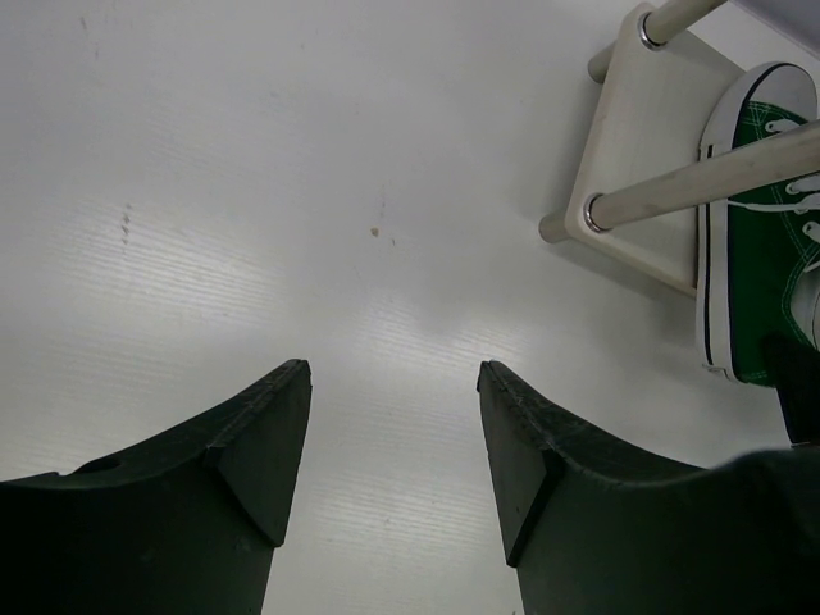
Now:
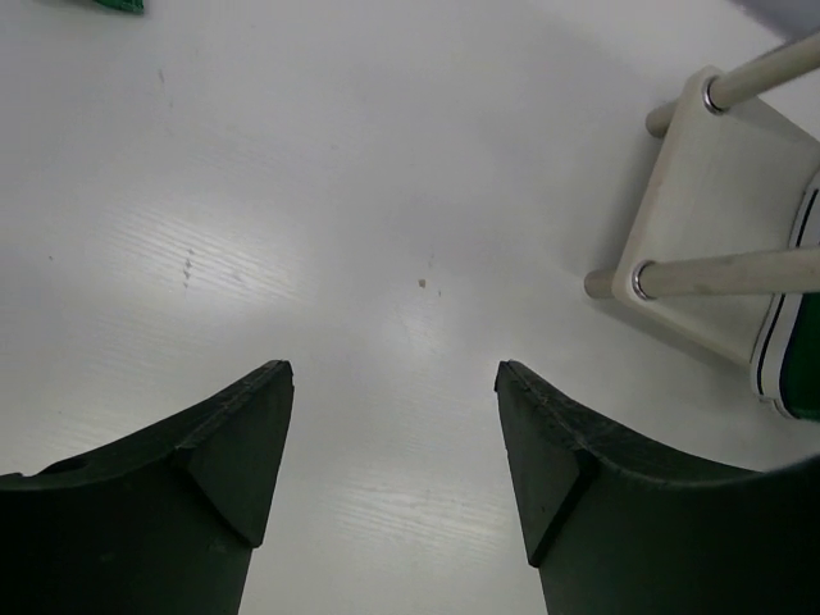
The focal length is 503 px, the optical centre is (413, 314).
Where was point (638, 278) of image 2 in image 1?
[589, 212]
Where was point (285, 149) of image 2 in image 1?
[223, 99]
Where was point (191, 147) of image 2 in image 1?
[122, 98]
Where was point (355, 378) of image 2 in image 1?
[313, 332]
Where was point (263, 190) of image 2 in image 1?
[203, 141]
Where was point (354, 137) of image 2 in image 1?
[295, 86]
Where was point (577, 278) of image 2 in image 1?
[531, 224]
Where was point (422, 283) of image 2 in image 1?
[374, 232]
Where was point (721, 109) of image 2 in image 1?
[658, 44]
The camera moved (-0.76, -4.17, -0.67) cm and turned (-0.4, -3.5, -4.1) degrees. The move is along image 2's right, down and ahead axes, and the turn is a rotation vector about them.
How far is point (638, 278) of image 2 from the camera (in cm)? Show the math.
Match in image 1: (589, 212)
Lens distortion: small
Without the rotation = (589, 212) rotated by (0.4, 3.5, 4.1) degrees = (632, 220)
Shift in y = 220 - 278 = -58 px
Pixels from centre = 220 - 314 = -94 px
Depth = (focal length · move down - pixels from centre · move ahead) / shift = (503 · (-4.17) - (-94) · (-0.67)) / (-58) = (-2097.51 - 62.98) / (-58) = -2160.49 / (-58) = 37.2 cm
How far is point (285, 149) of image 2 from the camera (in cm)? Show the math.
Match in image 1: (223, 99)
Lens distortion: small
Without the rotation = (223, 99) rotated by (0.4, 3.5, 4.1) degrees = (272, 87)
Shift in y = 87 - 149 = -62 px
Pixels from centre = 87 - 314 = -227 px
Depth = (focal length · move down - pixels from centre · move ahead) / shift = (503 · (-4.17) - (-227) · (-0.67)) / (-62) = (-2097.51 - 152.09) / (-62) = -2249.6 / (-62) = 36.3 cm
